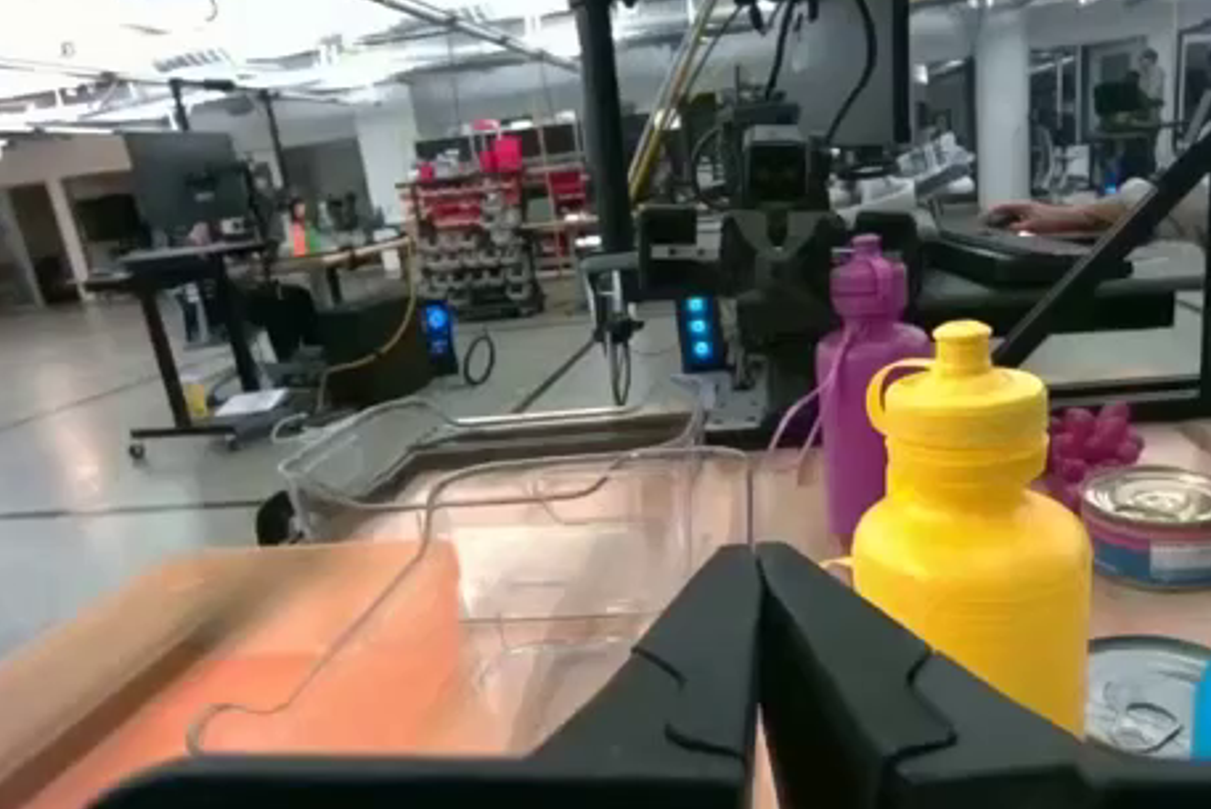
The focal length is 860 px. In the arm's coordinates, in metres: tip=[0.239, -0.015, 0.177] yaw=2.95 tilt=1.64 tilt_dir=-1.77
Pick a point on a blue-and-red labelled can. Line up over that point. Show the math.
Blue-and-red labelled can: at (1161, 513)
Where the gripper would land: below the image
Error right in the image: about 0.237 m
Error up in the image: about 0.332 m
Image right, in the arm's axes = (cos(yaw), sin(yaw)) = (cos(2.95), sin(2.95)) = (-0.982, 0.190)
Image up, in the arm's axes = (-sin(yaw), cos(yaw)) = (-0.190, -0.982)
Move = error right * image right + error up * image up = 0.237 * (-0.982, 0.190) + 0.332 * (-0.190, -0.982) = (-0.296, -0.281) m
Goal = tip + move = (0.239, -0.015) + (-0.296, -0.281) = (-0.057, -0.296) m
Distance to move = sqrt((-0.296)^2 + (-0.281)^2) = 0.408 m
Lined up before the move (within 0.02 m)? 0.408 >= 0.02, so no
